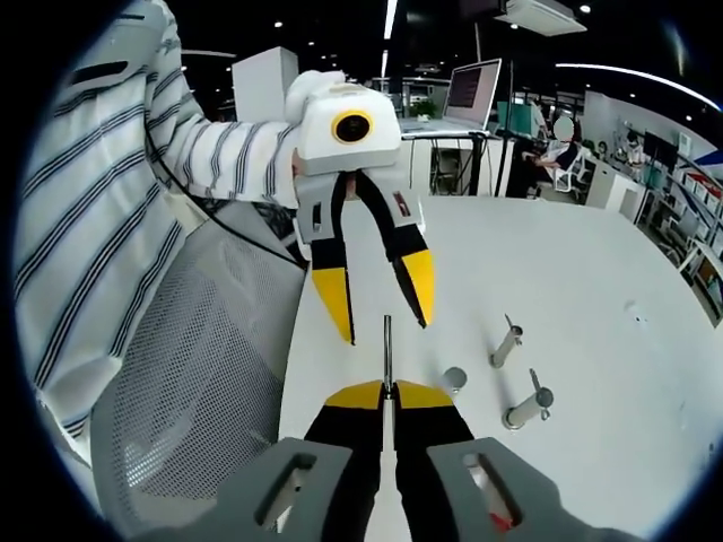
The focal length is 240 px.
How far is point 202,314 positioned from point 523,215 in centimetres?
67.7

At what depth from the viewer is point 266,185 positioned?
24.8cm

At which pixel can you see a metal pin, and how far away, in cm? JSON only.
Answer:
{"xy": [455, 378], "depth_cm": 16.8}

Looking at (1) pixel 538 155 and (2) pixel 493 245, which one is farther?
(1) pixel 538 155

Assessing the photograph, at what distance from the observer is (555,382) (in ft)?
0.668

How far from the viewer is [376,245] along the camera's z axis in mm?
430

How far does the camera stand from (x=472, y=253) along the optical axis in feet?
1.310

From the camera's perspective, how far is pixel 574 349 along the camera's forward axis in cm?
23.0

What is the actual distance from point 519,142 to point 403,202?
2.720m

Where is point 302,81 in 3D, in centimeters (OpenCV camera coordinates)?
(-5.5, -14.3, 12.6)

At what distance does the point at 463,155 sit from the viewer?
2047mm

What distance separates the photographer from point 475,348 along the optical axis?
25.7 centimetres

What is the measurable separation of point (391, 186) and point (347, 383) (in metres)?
0.196

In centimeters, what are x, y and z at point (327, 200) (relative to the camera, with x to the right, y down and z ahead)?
(-3.6, -5.5, 16.4)

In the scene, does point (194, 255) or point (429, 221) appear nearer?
point (194, 255)

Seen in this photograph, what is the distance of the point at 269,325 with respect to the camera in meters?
0.293

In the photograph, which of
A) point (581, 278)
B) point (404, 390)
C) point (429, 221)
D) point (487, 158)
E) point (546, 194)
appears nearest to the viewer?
point (404, 390)

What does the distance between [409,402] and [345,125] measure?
0.162 m
